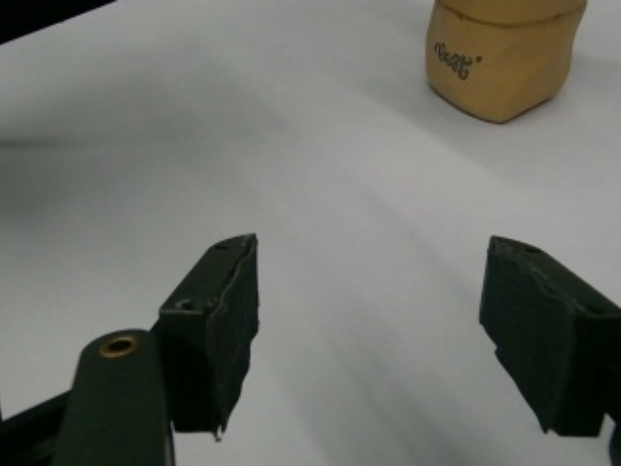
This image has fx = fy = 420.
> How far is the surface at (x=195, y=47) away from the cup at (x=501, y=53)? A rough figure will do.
They're about 27 centimeters apart.
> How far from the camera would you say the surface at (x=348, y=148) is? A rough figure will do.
Roughly 25 centimeters from the viewpoint.
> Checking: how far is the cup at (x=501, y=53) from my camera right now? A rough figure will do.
About 21 centimeters from the camera.
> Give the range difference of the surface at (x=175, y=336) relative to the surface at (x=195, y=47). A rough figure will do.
That's about -30 centimeters.
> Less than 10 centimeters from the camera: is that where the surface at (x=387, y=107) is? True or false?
false
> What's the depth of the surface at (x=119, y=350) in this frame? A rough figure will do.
7 centimeters, roughly.
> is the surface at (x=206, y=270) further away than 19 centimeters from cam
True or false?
false
